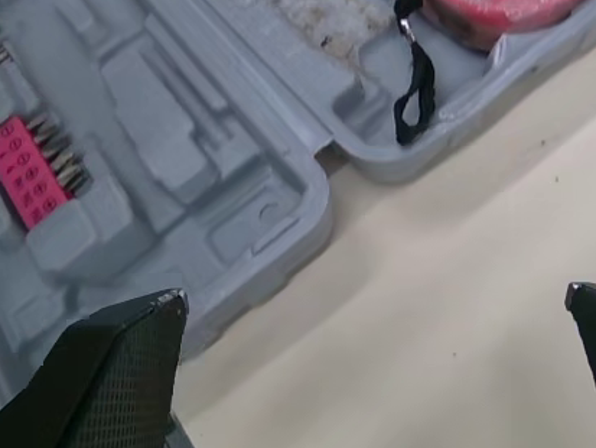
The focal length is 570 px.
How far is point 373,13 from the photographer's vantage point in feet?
0.65

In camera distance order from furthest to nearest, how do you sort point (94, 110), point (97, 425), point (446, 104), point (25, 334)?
1. point (94, 110)
2. point (25, 334)
3. point (446, 104)
4. point (97, 425)

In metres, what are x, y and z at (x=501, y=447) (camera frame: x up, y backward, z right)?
(-0.057, -0.139, 0.052)

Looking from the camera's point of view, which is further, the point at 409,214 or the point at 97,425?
the point at 409,214

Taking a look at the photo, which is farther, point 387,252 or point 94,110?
point 94,110

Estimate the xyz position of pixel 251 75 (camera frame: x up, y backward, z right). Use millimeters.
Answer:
(48, -189, -15)

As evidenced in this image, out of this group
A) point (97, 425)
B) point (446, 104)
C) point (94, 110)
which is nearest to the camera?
point (97, 425)

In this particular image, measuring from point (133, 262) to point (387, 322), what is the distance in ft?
0.27

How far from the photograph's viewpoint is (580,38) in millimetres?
168

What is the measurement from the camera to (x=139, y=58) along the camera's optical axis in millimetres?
206

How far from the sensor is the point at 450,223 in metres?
0.17

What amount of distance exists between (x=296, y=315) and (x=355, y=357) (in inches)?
0.86

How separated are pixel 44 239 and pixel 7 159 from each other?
0.04 meters

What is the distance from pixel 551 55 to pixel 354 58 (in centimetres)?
6.2

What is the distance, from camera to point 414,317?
0.521 ft

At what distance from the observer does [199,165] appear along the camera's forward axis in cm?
18.0

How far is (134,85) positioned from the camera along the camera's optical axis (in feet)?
0.65

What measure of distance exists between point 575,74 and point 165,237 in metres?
0.14

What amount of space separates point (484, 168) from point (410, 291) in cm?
4.5

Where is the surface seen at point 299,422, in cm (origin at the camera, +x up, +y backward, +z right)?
(-5.5, -15.5, 0.0)

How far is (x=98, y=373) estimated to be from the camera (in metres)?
0.07

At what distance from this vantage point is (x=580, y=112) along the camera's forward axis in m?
0.17
